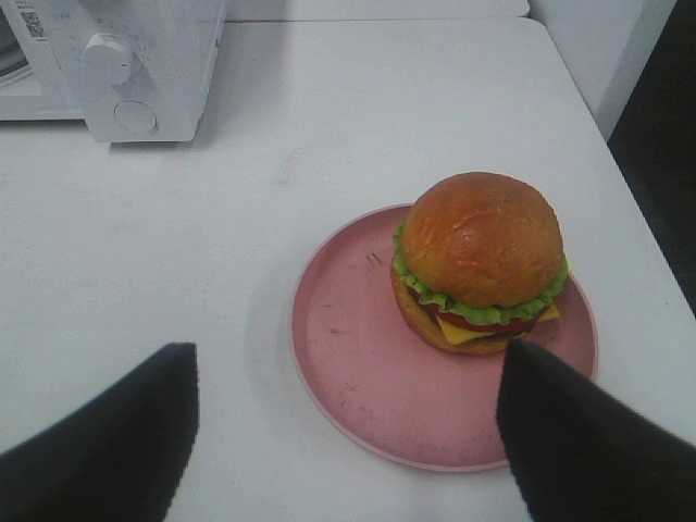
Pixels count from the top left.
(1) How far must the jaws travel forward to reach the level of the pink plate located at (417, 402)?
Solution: 196 millimeters
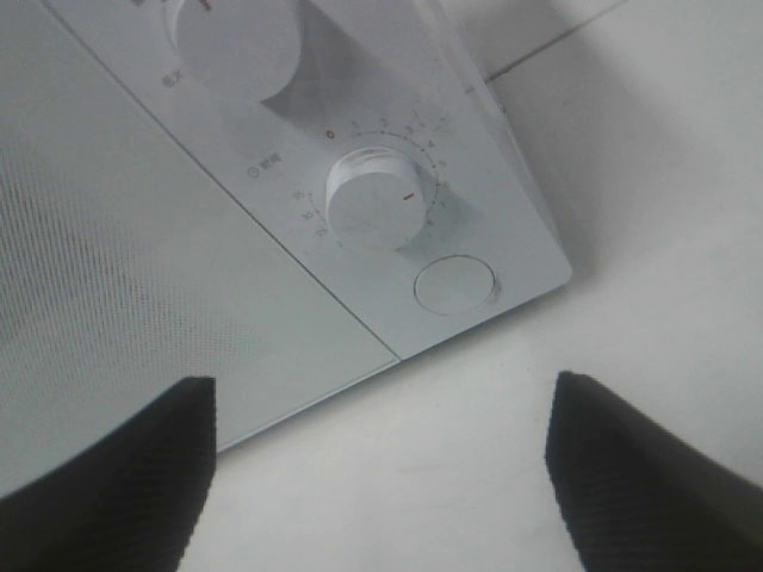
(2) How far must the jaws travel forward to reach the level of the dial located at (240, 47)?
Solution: 86 millimeters
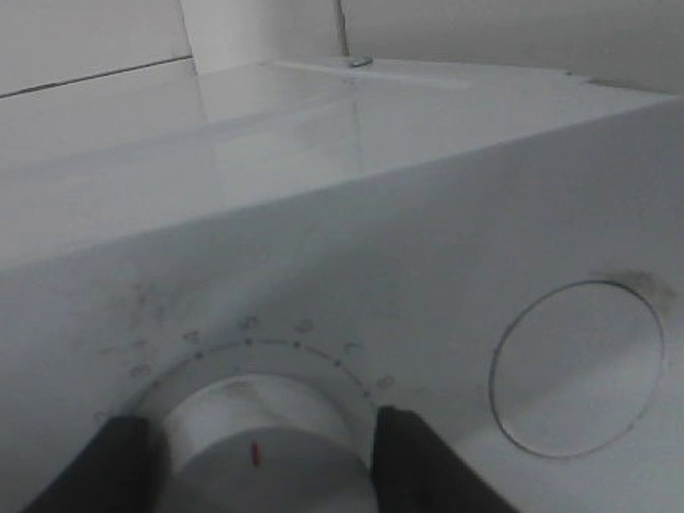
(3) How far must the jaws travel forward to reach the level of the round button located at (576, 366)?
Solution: 21 millimeters
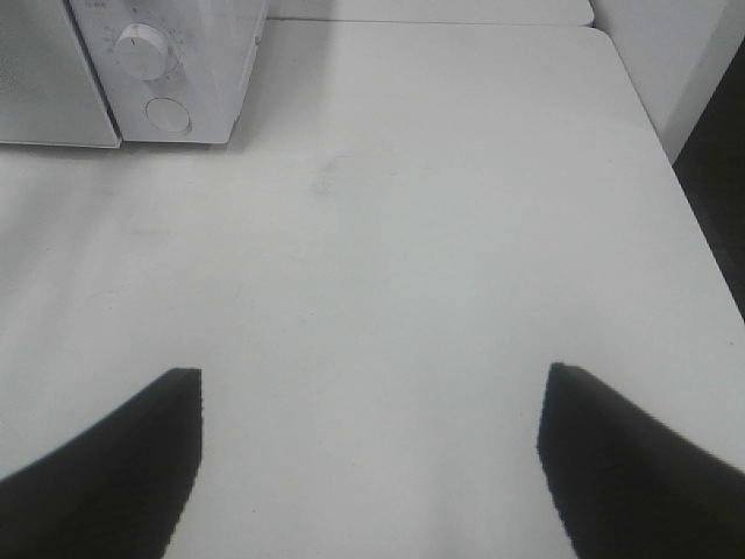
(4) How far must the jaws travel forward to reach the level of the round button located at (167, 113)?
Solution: 402 millimeters
